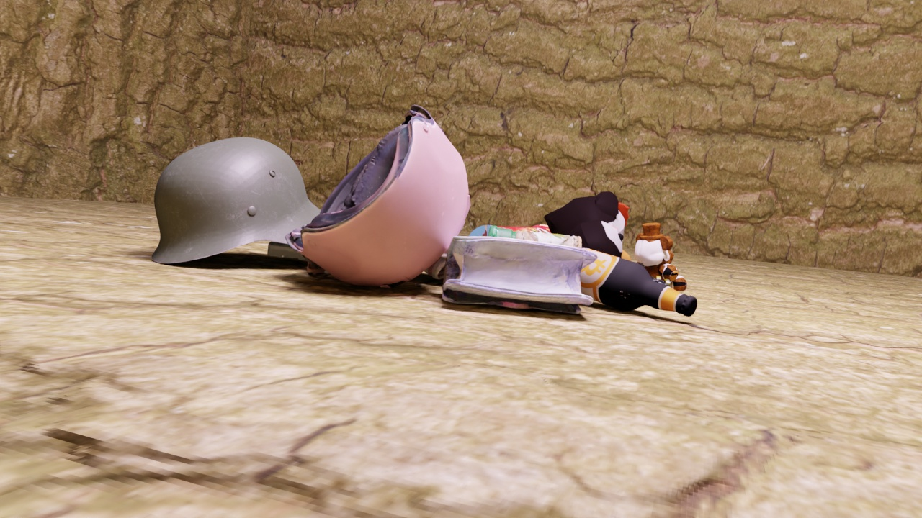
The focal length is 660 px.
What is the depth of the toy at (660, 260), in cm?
103.6
